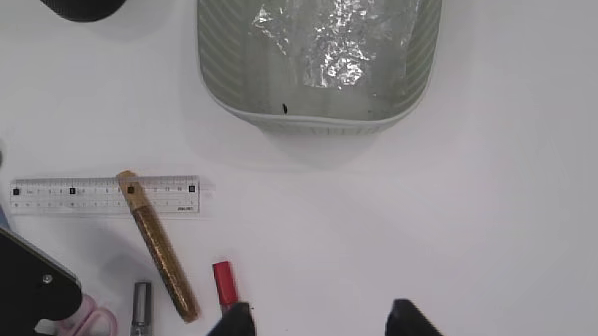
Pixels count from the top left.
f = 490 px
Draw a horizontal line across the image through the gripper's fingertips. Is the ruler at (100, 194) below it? No
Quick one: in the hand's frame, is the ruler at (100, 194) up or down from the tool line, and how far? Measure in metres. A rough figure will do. 0.08 metres down
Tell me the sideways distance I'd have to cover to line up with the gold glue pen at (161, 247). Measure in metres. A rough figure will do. 0.12 metres left
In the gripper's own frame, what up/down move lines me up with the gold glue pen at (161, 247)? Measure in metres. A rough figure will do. 0.11 metres down
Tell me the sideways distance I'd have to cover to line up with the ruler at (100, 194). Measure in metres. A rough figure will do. 0.17 metres left
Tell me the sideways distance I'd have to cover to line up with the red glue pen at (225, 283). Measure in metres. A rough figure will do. 0.07 metres left
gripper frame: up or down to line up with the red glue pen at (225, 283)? Down
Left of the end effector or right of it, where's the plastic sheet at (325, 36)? Right
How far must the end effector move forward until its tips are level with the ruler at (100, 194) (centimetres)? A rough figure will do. 27 centimetres
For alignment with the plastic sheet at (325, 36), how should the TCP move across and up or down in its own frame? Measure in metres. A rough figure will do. 0.01 metres right and 0.04 metres up
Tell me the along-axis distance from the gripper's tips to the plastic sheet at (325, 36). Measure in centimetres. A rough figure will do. 31 centimetres
